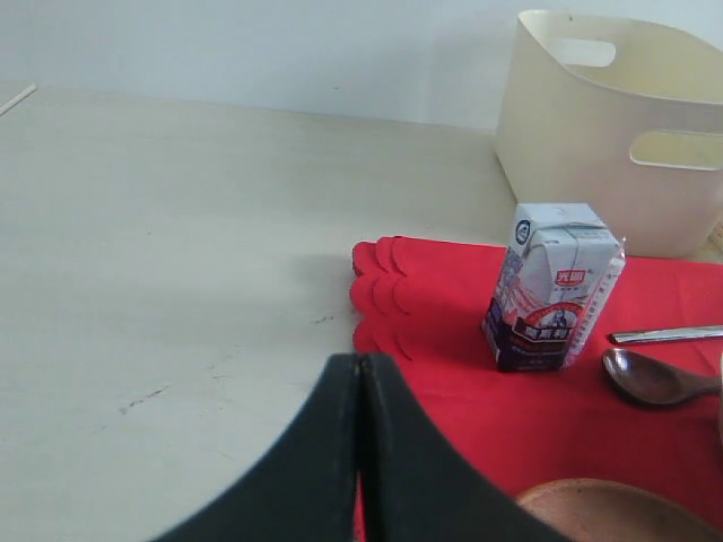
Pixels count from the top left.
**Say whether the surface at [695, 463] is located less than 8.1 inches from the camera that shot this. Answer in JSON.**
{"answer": false}

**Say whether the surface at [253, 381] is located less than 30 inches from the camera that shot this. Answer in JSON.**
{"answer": true}

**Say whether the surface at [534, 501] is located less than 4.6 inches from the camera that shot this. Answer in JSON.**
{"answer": false}

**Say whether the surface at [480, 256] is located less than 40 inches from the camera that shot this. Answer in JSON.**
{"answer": true}

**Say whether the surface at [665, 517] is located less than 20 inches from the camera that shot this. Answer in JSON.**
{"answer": true}

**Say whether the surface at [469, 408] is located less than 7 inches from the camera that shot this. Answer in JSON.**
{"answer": false}

